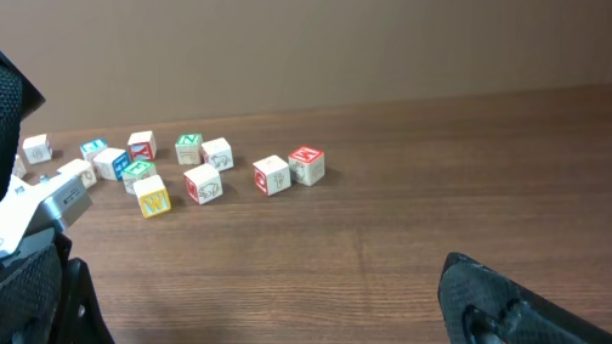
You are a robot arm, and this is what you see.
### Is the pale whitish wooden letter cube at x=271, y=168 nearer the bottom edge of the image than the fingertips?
No.

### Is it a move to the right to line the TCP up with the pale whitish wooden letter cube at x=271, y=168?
Yes.

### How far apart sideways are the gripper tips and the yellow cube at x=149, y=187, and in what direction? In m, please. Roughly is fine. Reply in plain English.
Measured sideways from the fingers, the position of the yellow cube at x=149, y=187 is 0.11 metres left.

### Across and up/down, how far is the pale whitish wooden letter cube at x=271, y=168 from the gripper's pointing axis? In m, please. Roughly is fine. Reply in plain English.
The in-plane displacement from the gripper axis to the pale whitish wooden letter cube at x=271, y=168 amounts to 0.02 metres right and 0.15 metres down.

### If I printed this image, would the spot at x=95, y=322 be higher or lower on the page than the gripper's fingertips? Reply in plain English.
The spot at x=95, y=322 is lower in the image.

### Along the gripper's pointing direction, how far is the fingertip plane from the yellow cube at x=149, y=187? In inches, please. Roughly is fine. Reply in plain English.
Looking down the gripper's axis, the fingertips are behind the yellow cube at x=149, y=187 by 11 inches.

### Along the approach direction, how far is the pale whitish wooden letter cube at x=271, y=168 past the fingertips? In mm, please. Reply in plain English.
For the fingertips to be even with the pale whitish wooden letter cube at x=271, y=168, the arm must advance 301 millimetres.

